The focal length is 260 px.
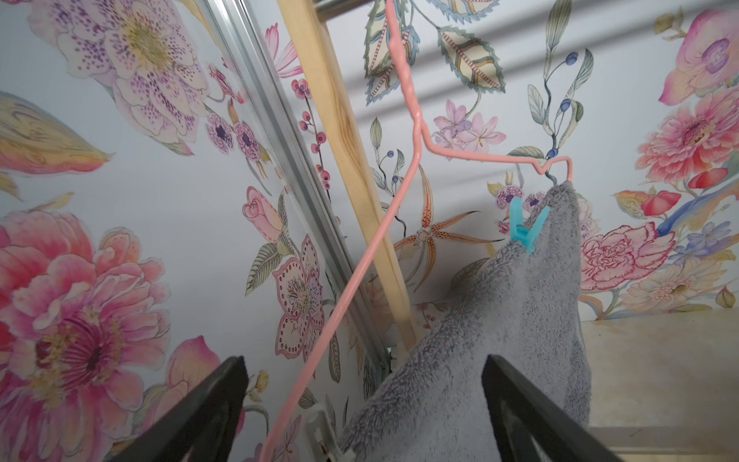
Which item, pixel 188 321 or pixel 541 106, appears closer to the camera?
pixel 188 321

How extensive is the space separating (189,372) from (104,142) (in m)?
0.157

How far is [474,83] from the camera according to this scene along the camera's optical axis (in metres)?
0.319

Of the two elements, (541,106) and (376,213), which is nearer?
(376,213)

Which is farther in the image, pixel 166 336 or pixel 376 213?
pixel 166 336

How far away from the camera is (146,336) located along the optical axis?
16.8 centimetres

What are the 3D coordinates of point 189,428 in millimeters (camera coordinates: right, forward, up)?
(-46, 67, -50)

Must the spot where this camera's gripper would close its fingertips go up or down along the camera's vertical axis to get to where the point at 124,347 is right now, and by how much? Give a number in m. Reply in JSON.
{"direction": "down", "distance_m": 0.019}

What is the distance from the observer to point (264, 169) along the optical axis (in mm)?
324

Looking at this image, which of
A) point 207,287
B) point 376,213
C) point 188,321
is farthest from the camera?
point 207,287

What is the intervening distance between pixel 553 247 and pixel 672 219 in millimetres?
312

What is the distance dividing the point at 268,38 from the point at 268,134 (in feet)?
0.345

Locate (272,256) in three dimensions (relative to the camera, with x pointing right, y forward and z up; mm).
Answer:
(-112, 310, -34)

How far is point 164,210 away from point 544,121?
0.420 metres

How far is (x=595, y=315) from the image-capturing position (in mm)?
500

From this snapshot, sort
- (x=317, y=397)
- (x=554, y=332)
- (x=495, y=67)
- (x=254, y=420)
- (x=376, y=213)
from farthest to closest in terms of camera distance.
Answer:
1. (x=317, y=397)
2. (x=495, y=67)
3. (x=554, y=332)
4. (x=254, y=420)
5. (x=376, y=213)

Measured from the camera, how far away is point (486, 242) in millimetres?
438

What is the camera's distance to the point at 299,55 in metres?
0.111

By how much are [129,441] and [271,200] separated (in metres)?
0.232

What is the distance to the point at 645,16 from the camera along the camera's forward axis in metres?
0.271

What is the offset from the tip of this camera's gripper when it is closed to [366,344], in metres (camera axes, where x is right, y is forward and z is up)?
(0.000, 0.475, -0.195)

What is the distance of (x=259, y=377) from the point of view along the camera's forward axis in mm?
256

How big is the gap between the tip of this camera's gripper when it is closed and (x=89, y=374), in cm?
15.9

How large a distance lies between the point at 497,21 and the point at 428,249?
0.307 meters

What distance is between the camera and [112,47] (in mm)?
177

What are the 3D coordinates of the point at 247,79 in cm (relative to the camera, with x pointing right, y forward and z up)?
(-14.3, 31.2, 16.5)

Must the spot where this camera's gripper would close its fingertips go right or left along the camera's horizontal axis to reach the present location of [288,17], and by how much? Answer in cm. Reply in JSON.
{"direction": "left", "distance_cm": 3.2}
